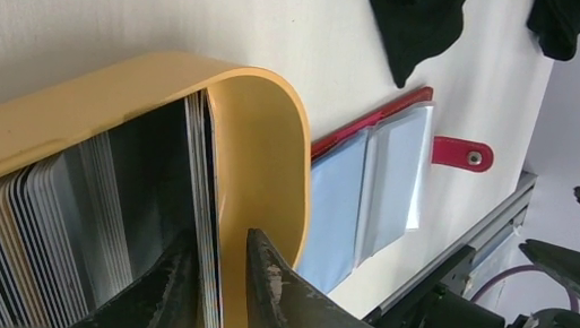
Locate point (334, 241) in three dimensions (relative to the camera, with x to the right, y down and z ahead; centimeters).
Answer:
(2.4, 4.4, 27.9)

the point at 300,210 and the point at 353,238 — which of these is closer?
the point at 300,210

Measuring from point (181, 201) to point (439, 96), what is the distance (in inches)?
10.19

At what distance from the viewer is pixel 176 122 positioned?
0.13 meters

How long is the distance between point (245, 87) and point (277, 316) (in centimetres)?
9.2

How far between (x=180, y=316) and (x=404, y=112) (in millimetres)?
237

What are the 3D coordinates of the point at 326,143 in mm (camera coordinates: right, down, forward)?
(17, -11, 254)

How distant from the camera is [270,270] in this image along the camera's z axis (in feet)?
0.34

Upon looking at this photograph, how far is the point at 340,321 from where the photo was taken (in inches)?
3.13

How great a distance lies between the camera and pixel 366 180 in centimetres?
28.8

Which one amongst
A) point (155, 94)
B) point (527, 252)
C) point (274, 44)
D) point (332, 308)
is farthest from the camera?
point (527, 252)

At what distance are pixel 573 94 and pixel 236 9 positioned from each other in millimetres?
568

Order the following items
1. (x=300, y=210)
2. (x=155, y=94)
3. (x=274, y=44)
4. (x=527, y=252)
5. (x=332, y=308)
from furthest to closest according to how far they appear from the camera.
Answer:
(x=527, y=252)
(x=274, y=44)
(x=300, y=210)
(x=155, y=94)
(x=332, y=308)

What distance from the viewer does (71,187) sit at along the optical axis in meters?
0.11

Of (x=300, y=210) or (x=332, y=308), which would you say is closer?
(x=332, y=308)

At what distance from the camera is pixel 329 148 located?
0.26 metres

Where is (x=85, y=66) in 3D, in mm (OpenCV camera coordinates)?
(-62, -30, 142)

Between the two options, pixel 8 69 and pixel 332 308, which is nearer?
pixel 332 308

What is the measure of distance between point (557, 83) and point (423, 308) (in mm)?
357

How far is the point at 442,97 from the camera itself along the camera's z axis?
357 mm

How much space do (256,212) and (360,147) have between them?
96mm

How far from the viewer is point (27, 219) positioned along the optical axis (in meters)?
0.10

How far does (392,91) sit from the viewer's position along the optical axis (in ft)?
0.98
